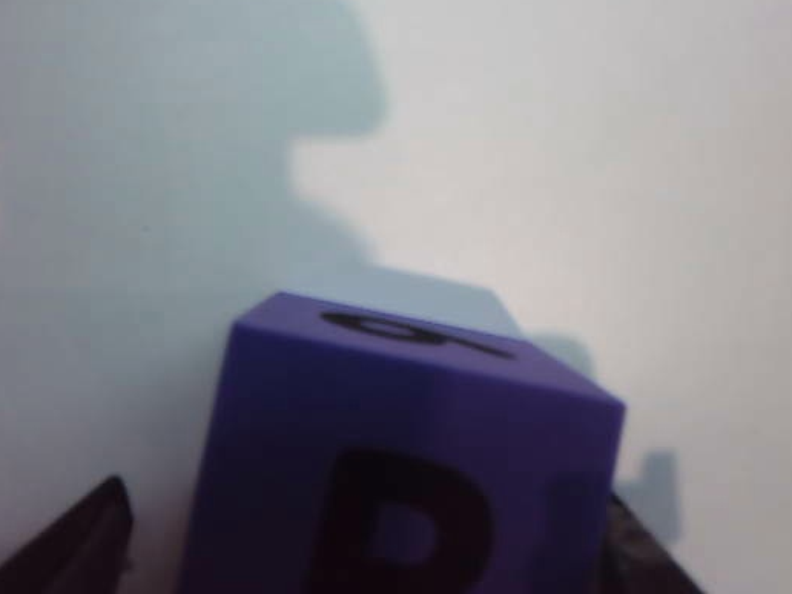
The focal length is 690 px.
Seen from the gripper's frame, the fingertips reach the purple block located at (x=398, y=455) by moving 6 mm to the right, 16 mm up and 6 mm back.
